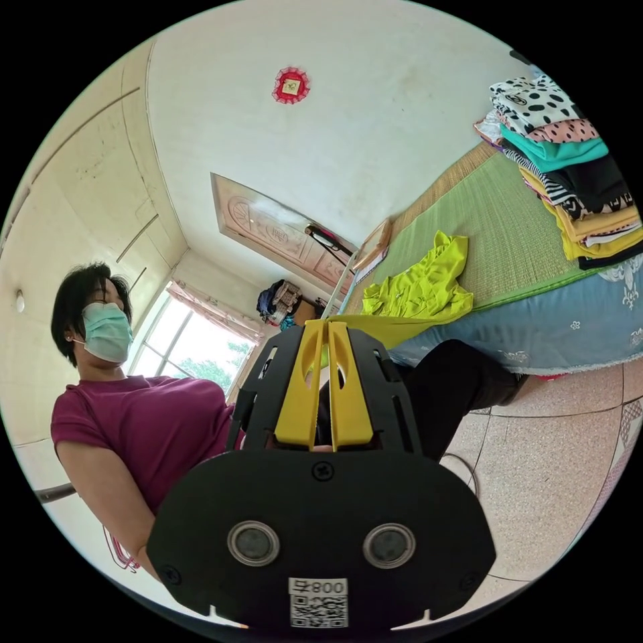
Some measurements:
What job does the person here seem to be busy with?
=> Folding clothes
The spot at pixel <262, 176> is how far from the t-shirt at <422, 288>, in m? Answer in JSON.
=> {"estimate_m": 1.84}
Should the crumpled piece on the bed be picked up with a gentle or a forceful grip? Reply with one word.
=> Gentle
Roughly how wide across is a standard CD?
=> About 12 centimetres
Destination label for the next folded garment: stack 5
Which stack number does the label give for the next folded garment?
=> The label says it should go to stack 5.
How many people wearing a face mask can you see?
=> Just one
